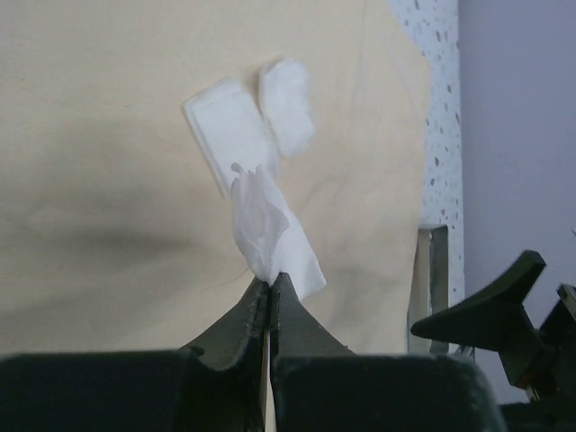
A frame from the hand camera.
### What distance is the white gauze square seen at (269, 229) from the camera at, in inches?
5.5 inches.

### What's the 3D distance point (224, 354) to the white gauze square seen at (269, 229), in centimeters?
7.3 centimeters.

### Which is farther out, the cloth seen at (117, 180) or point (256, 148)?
Point (256, 148).

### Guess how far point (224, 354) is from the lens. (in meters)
0.070 meters.

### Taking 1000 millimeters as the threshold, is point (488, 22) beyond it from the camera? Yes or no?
No.

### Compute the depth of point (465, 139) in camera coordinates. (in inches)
27.2 inches.

